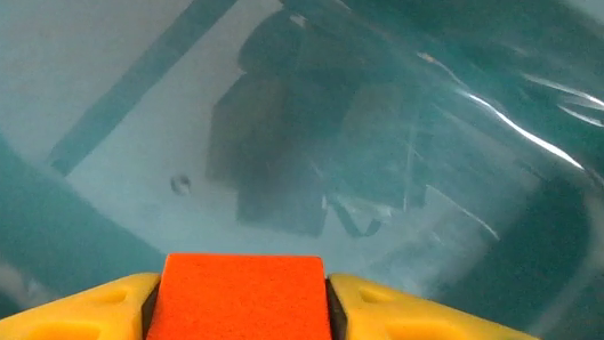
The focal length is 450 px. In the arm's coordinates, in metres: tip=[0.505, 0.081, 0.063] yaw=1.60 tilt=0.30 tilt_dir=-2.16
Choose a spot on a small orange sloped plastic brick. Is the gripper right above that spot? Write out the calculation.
Small orange sloped plastic brick: at (240, 332)
Spot straight below the gripper: (245, 294)
Gap right in the picture ≈ 0.004 m
Gap up in the picture ≈ 0.006 m, ignoring height (the point only appears below the landing spot because of the viewpoint)
Picture right, in the arm's axes = (cos(yaw), sin(yaw)) = (cos(1.60), sin(1.60)) = (-0.029, 1.000)
Picture up, in the arm's axes = (-sin(yaw), cos(yaw)) = (-1.000, -0.029)
Move = gap right × picture right + gap up × picture up = 0.004 × (-0.029, 1.000) + 0.006 × (-1.000, -0.029) = (-0.006, 0.004) m
Goal = tip + move = (0.505, 0.081) + (-0.006, 0.004) = (0.499, 0.085) m
Distance to move = √((-0.006)² + 0.004²) = 0.007 m
Lined up (within 0.02 m)? 0.007 < 0.02, so yes
